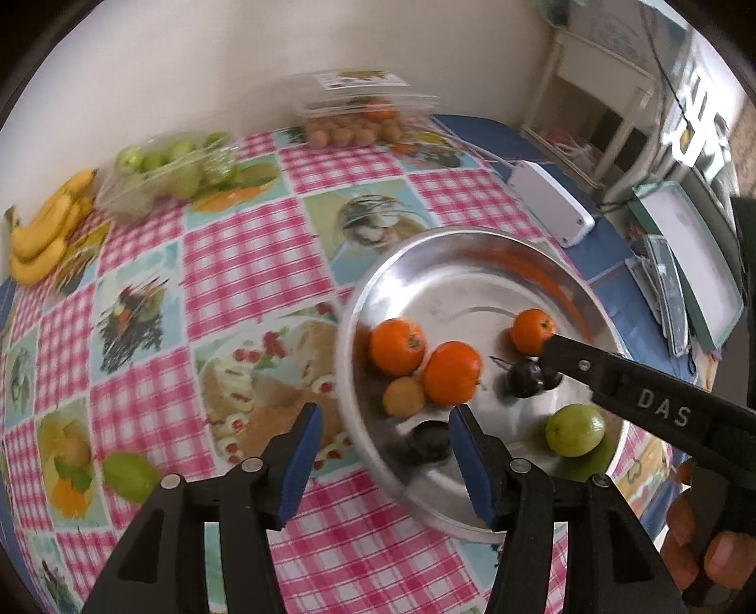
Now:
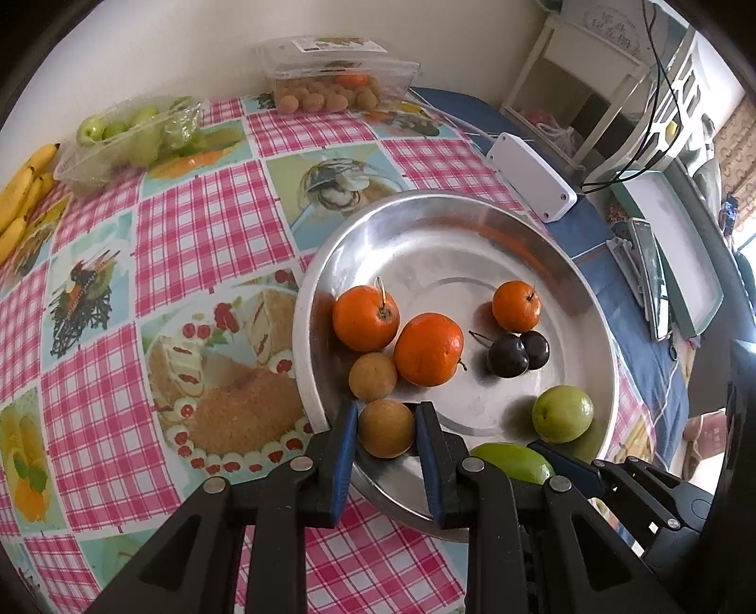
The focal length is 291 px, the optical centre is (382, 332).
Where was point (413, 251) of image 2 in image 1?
[440, 284]
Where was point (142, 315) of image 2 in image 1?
[195, 339]
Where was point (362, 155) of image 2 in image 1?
[391, 191]
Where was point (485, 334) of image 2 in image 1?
[504, 358]
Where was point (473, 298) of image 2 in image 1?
[494, 325]
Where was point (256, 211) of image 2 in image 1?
[297, 247]
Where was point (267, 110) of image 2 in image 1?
[298, 145]
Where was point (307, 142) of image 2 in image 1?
[339, 179]
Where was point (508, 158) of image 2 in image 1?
[527, 186]
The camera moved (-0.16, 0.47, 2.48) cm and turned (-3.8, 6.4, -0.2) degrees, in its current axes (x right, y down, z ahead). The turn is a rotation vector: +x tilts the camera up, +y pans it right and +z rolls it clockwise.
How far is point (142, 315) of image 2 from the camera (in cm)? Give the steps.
Same point in image 1: (195, 339)
Lens distortion: too large to triangulate
Depth ≈ 14.4 cm
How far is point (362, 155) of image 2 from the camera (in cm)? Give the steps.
Same point in image 1: (391, 191)
Lens distortion: too large to triangulate
Depth ≈ 24.1 cm
